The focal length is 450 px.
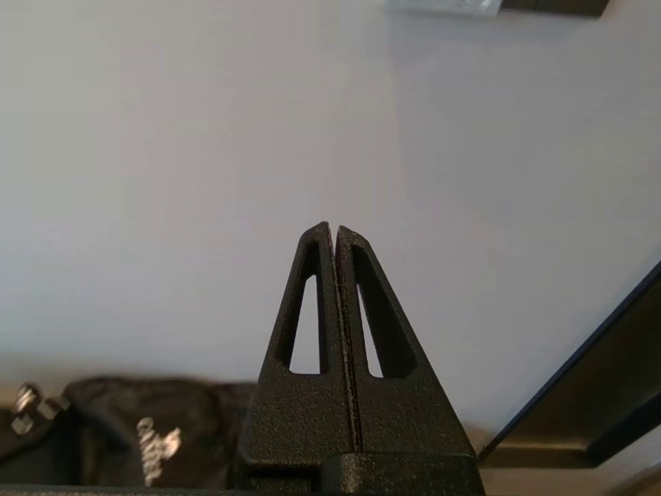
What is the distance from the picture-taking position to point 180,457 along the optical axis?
607mm

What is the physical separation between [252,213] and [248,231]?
0.092 ft

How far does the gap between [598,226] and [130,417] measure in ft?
2.130

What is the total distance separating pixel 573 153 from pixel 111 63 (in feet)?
1.363

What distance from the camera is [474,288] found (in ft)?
1.901

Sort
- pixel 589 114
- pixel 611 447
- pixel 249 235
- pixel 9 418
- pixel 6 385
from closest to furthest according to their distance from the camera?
pixel 589 114, pixel 249 235, pixel 9 418, pixel 6 385, pixel 611 447

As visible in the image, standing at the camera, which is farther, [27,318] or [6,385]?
[6,385]

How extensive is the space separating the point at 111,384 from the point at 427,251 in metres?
0.505

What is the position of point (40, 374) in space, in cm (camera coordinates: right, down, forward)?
(-46.1, 20.1, 67.2)

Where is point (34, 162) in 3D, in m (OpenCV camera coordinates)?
(-0.280, -0.081, 0.401)

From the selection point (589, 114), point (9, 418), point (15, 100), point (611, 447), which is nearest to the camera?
point (15, 100)

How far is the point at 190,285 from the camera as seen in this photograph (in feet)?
1.782

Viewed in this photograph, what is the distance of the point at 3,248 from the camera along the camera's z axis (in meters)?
0.476

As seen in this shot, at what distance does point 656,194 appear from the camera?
0.483 m

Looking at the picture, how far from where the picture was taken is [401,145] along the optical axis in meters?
0.418

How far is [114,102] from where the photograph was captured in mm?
367

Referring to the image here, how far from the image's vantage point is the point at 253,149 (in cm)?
41.0

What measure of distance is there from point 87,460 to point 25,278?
0.293 meters

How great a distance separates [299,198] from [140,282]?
0.236 m

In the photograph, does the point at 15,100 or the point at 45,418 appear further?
the point at 45,418

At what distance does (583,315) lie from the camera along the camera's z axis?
636 millimetres

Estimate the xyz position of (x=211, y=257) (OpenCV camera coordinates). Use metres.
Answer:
(-0.138, 0.011, 0.509)

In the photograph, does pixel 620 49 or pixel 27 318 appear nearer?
pixel 620 49
